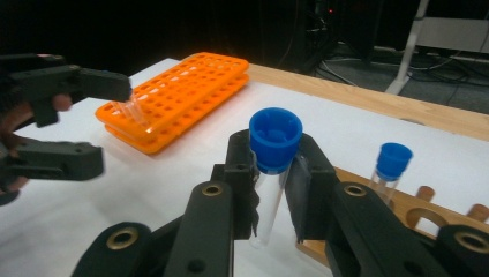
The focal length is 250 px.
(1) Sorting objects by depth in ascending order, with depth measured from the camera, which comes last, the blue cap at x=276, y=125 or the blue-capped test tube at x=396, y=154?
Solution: The blue-capped test tube
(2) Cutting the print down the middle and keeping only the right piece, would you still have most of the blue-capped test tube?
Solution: Yes
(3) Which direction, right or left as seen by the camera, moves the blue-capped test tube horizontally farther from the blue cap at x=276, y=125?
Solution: Right
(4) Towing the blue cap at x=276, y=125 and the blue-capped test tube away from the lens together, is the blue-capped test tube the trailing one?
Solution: No
